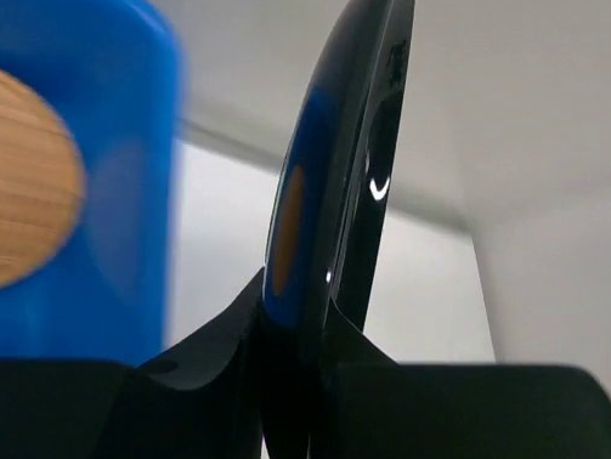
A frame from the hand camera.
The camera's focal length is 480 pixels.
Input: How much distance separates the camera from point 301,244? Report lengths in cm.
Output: 8.6 centimetres.
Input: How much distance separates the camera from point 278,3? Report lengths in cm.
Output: 37.7 centimetres.
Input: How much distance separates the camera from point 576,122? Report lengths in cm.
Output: 61.4 centimetres.
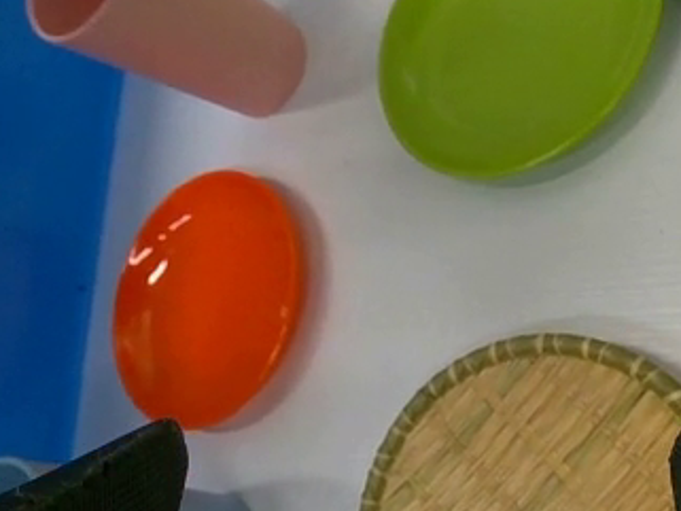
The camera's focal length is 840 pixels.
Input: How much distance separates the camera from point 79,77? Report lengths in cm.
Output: 58.3 centimetres.
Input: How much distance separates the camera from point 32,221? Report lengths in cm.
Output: 54.2 centimetres.
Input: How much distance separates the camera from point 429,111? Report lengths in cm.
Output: 42.5 centimetres.
